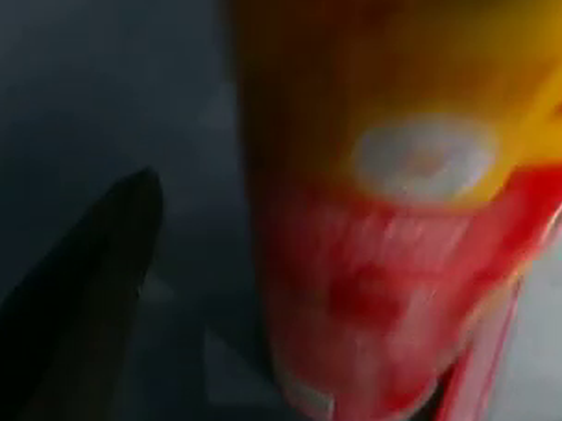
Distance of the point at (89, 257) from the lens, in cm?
About 10.1 cm.
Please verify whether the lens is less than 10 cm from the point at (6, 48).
No.
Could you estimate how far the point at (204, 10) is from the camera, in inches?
About 12.6 in.
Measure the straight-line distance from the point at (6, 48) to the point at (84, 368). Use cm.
About 25.9 cm.
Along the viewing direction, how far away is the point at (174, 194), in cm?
About 26.6 cm.
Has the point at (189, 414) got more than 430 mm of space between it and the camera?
No.
